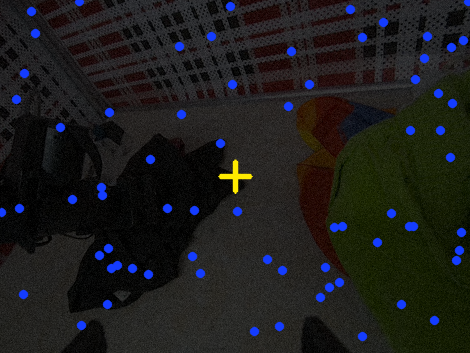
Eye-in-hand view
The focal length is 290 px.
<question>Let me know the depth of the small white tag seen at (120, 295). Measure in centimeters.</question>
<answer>40.6 centimeters.</answer>
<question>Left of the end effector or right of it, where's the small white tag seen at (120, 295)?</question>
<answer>Left.</answer>
